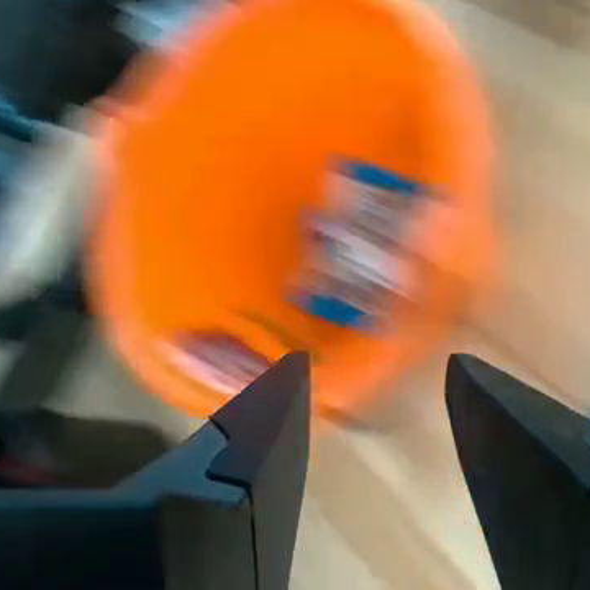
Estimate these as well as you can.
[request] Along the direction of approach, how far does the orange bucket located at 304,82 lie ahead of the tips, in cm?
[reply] Approx. 16.0 cm.
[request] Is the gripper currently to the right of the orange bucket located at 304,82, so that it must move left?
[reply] Yes.
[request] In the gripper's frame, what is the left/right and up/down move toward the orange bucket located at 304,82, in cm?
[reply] Left: 2.9 cm / up: 6.0 cm.
